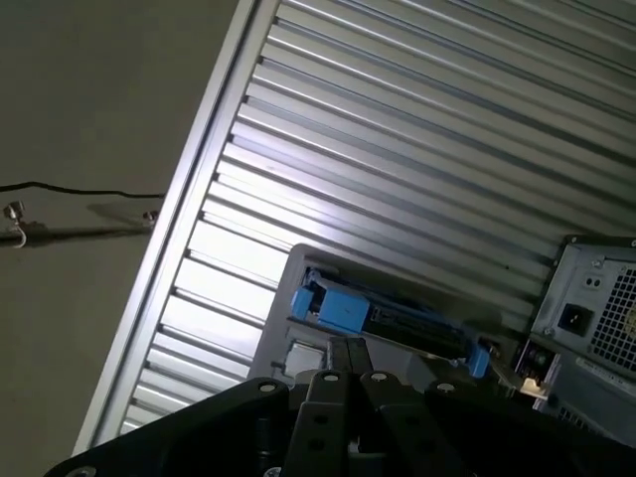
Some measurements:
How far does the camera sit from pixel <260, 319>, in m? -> Maybe 0.384 meters.
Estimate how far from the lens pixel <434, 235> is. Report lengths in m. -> 0.382 meters or so.
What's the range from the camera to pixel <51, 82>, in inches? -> Approximately 43.5 inches.
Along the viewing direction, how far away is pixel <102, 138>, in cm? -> Around 110.6 centimeters.
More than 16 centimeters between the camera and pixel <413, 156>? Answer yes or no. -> Yes
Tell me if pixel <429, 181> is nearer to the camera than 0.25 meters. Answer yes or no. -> No
